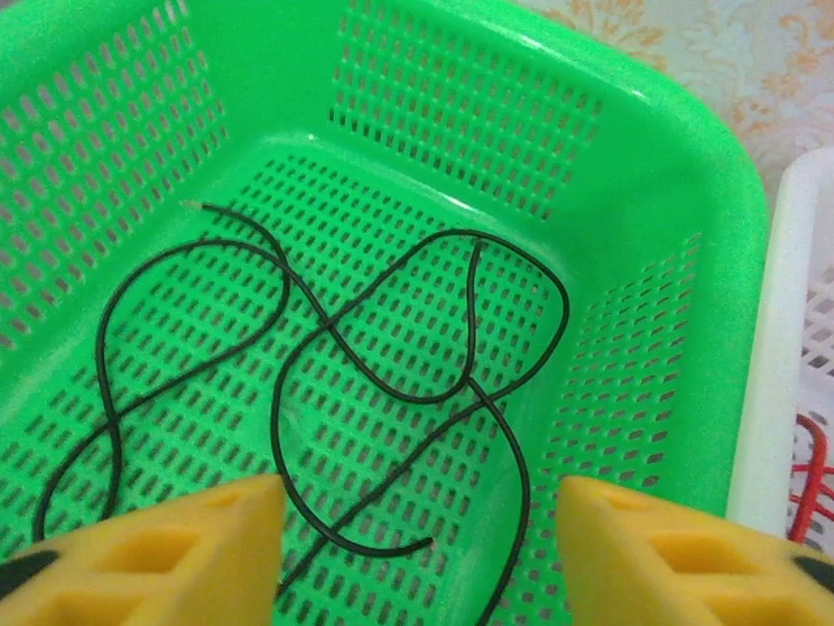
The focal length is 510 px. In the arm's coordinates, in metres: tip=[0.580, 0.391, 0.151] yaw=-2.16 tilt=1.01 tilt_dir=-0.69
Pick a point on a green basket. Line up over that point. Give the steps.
Green basket: at (362, 127)
Spot straight below the gripper: (377, 559)
Gap right in the picture ≈ -0.018 m
Gap up in the picture ≈ 0.209 m
Picture right, in the arm's axes = (cos(yaw), sin(yaw)) = (cos(-2.16), sin(-2.16)) = (-0.556, -0.831)
Picture up, in the arm's axes = (-sin(yaw), cos(yaw)) = (0.831, -0.556)
Move = gap right · picture right + gap up · picture up = -0.018 · (-0.556, -0.831) + 0.209 · (0.831, -0.556) = (0.184, -0.101) m
Target = tip + move = (0.580, 0.391) + (0.184, -0.101) = (0.764, 0.290) m
Length of the move = √(0.184² + (-0.101)²) = 0.210 m
Lined up before the move (within 0.02 m)? 0.210 ≥ 0.02, so no
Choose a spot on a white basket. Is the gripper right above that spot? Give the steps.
White basket: at (800, 253)
Spot straight below the gripper: (377, 559)
Gap right in the picture ≈ 0.129 m
Gap up in the picture ≈ 0.084 m
Picture right, in the arm's axes = (cos(yaw), sin(yaw)) = (cos(-2.16), sin(-2.16)) = (-0.556, -0.831)
Picture up, in the arm's axes = (-sin(yaw), cos(yaw)) = (0.831, -0.556)
Move = gap right · picture right + gap up · picture up = 0.129 · (-0.556, -0.831) + 0.084 · (0.831, -0.556) = (-0.002, -0.154) m
Target = tip + move = (0.580, 0.391) + (-0.002, -0.154) = (0.578, 0.237) m
Length of the move = √((-0.002)² + (-0.154)²) = 0.154 m
Lined up (within 0.02 m)? 0.154 ≥ 0.02, so no
